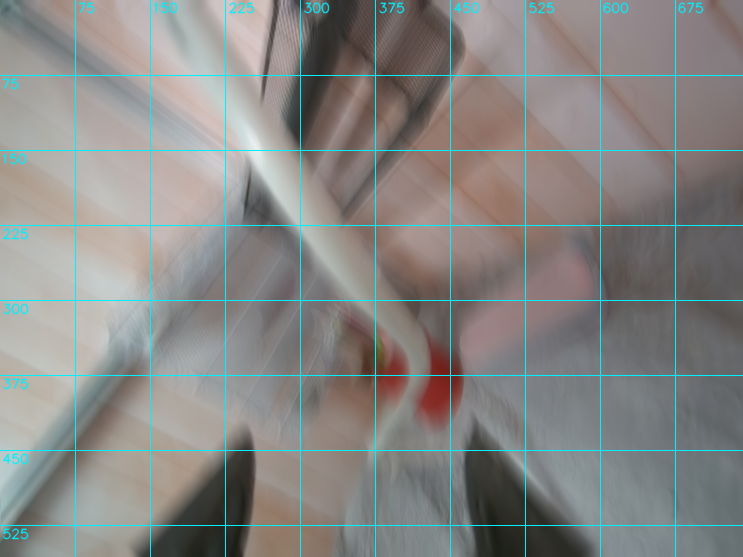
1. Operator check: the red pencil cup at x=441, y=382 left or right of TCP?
right
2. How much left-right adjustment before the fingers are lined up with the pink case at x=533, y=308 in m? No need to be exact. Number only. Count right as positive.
0.19
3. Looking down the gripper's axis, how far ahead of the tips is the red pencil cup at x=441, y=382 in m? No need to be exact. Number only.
0.25
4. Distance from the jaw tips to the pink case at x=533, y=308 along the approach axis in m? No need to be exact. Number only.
0.23
